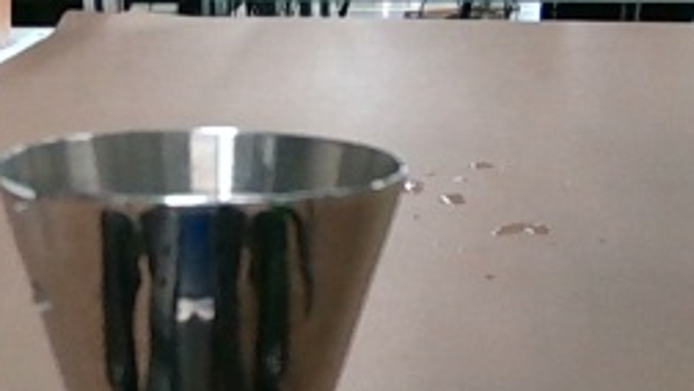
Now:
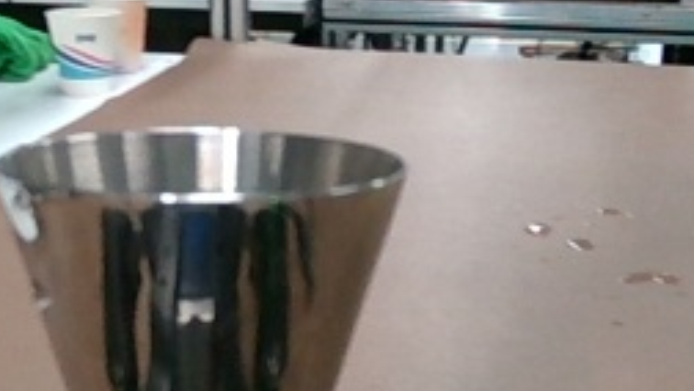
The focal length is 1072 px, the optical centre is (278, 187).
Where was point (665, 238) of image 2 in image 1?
[537, 189]
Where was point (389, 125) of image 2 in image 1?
[265, 90]
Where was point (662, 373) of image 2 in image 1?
[533, 323]
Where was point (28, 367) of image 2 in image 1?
out of view
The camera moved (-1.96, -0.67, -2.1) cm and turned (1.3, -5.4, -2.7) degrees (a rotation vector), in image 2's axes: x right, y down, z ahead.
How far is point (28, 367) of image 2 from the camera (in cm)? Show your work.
Same point in image 1: out of view, so can't triangulate
Depth ≈ 49.1 cm
